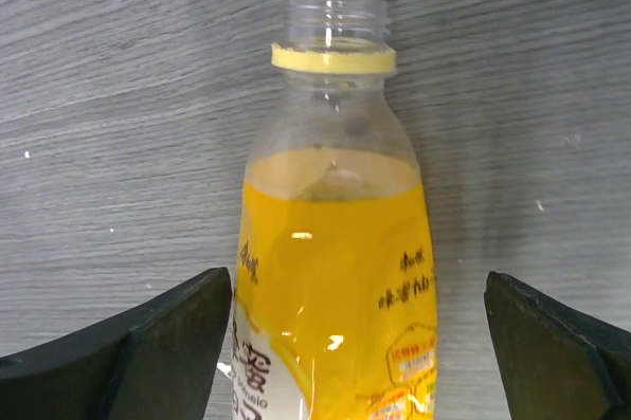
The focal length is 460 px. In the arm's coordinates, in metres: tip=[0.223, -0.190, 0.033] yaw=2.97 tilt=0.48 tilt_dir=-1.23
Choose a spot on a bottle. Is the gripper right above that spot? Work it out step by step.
Bottle: pixel (335, 370)
Spot straight below the gripper: (354, 282)
Gap right in the image ≈ 0.004 m
Gap up in the image ≈ -0.004 m
Image right, in the arm's axes = (cos(yaw), sin(yaw)) = (cos(2.97), sin(2.97)) = (-0.985, 0.171)
Image up, in the arm's axes = (-sin(yaw), cos(yaw)) = (-0.171, -0.985)
Move = gap right × image right + gap up × image up = 0.004 × (-0.985, 0.171) + (-0.004) × (-0.171, -0.985) = (-0.003, 0.005) m
New position = tip + move = (0.223, -0.190) + (-0.003, 0.005) = (0.220, -0.185) m
Length of the move = √((-0.003)² + 0.005²) = 0.006 m
Lined up (within 0.02 m)? 0.006 < 0.02, so yes
